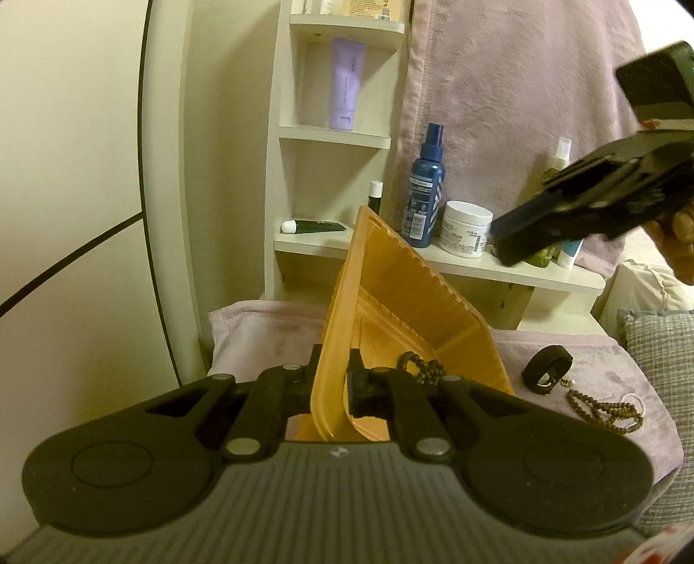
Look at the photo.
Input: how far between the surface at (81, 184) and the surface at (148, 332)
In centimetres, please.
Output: 27.4 cm
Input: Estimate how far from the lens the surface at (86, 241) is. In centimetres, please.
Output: 29.8 cm
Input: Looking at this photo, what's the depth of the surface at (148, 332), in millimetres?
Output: 460 mm
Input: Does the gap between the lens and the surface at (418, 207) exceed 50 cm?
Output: no
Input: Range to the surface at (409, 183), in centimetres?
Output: 37.0 cm
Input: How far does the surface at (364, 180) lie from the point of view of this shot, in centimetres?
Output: 41.7 cm
